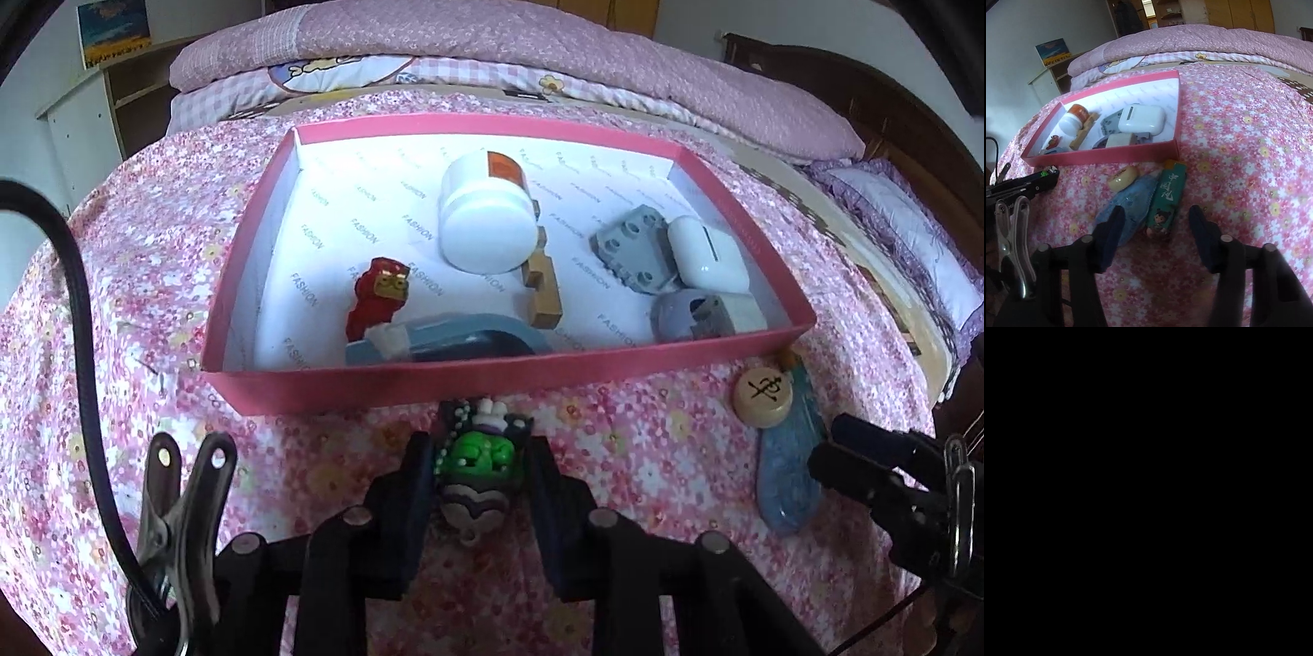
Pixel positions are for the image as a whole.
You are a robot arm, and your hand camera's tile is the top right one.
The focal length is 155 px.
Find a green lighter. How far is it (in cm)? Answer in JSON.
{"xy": [1167, 199], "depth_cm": 13.0}
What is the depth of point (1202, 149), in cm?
16.2
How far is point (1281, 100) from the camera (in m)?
0.207
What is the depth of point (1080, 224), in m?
0.141
